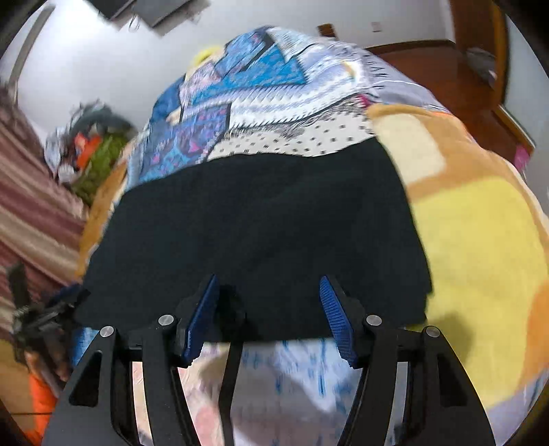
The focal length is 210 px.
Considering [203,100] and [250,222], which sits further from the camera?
[203,100]

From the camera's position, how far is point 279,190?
0.633 feet

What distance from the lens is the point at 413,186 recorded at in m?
0.166

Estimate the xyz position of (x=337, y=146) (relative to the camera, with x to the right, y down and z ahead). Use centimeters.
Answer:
(8.4, -9.9, 23.7)

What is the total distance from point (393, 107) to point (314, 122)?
0.395ft

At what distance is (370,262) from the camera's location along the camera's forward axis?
0.462 ft

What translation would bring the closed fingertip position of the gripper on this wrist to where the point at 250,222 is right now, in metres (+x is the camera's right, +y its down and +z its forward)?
(-0.016, -0.041, 0.045)

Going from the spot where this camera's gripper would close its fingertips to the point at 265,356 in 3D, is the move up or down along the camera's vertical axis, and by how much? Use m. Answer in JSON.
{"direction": "down", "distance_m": 0.041}

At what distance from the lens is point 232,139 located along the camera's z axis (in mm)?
312

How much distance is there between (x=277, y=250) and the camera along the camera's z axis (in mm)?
156

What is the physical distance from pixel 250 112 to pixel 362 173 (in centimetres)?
25.4

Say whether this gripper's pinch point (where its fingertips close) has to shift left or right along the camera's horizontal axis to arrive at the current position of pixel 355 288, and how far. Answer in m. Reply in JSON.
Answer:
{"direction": "right", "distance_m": 0.059}

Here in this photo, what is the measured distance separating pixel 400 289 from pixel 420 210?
0.078 meters

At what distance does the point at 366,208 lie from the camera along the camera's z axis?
0.543 ft

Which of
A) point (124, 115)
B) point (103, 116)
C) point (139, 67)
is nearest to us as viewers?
point (139, 67)

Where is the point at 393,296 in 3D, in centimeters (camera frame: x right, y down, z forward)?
(8.7, 4.9, 12.4)

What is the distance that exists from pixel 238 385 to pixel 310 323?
5.9 cm

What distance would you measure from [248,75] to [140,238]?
16.28 inches

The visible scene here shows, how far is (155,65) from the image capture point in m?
1.040

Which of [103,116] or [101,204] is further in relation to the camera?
[103,116]

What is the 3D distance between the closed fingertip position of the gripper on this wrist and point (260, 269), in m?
0.023

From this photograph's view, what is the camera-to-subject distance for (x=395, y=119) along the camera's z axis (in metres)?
0.206

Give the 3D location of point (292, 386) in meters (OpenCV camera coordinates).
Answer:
(0.014, 0.092, 0.097)

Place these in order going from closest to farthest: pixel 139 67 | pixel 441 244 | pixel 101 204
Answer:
1. pixel 441 244
2. pixel 101 204
3. pixel 139 67

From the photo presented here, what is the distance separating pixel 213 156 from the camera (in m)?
0.279

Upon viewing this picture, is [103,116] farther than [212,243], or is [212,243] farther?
[103,116]

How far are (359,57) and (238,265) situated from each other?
47.1 centimetres
